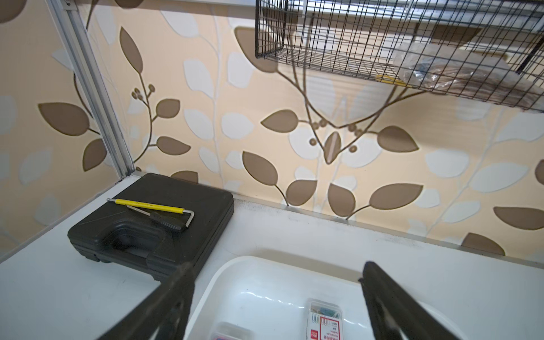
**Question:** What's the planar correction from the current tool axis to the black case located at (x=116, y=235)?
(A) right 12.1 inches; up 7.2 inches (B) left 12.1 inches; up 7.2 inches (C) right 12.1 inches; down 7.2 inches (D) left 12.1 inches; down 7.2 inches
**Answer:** D

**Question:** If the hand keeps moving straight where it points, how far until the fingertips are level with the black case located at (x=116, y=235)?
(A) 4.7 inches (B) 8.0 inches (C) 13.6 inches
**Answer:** B

